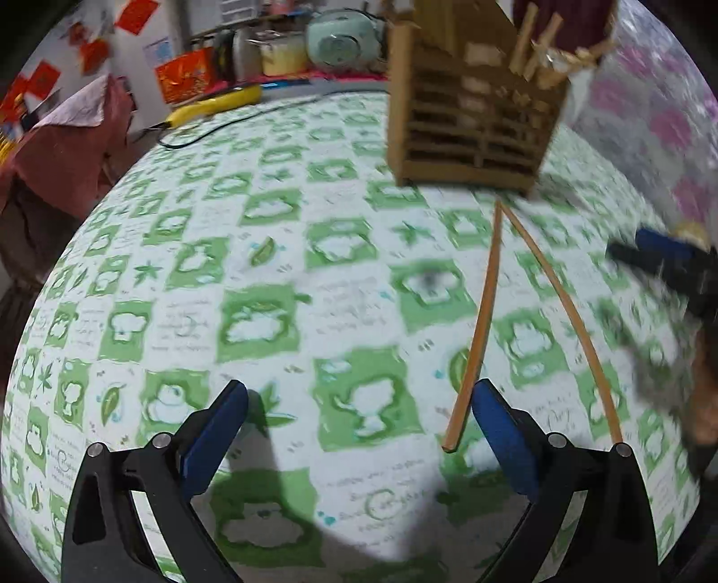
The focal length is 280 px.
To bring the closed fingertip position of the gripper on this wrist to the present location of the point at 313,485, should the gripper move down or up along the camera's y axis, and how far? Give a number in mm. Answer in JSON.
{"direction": "down", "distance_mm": 36}

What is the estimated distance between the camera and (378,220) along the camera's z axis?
0.599ft

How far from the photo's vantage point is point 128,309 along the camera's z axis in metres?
0.13

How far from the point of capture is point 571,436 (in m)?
0.10

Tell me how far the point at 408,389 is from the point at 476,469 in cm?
4.8

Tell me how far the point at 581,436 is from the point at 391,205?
0.20 meters

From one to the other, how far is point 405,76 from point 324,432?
0.22m

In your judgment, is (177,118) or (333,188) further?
(177,118)

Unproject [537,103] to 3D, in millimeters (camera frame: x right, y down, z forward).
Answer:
(144, -165, 144)

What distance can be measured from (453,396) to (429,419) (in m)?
0.02

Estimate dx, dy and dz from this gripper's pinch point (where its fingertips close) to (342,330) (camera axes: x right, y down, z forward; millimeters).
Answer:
(-8, -23, 2)

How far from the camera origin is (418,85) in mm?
143

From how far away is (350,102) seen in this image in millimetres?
372

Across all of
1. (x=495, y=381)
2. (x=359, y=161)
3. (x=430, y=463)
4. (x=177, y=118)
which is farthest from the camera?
(x=177, y=118)

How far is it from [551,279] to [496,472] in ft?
0.44

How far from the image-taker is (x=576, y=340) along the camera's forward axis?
133mm

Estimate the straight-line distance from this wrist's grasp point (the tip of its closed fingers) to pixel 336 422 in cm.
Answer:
2.9

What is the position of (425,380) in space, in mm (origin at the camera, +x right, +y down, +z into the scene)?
(29, 34, 120)

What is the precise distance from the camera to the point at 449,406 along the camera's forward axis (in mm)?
113

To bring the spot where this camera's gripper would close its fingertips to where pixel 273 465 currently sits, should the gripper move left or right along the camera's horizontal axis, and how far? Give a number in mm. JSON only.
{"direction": "left", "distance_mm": 35}

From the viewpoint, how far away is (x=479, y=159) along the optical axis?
193 mm

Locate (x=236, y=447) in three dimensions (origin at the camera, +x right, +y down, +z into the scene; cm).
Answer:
(-5.2, 6.0, 9.6)

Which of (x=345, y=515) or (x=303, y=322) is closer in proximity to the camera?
(x=345, y=515)

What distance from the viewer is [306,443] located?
3.97 inches

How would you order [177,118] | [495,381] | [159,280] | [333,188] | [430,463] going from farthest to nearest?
[177,118]
[333,188]
[159,280]
[495,381]
[430,463]

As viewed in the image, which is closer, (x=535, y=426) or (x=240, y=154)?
(x=535, y=426)

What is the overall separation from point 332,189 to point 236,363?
15.0 cm
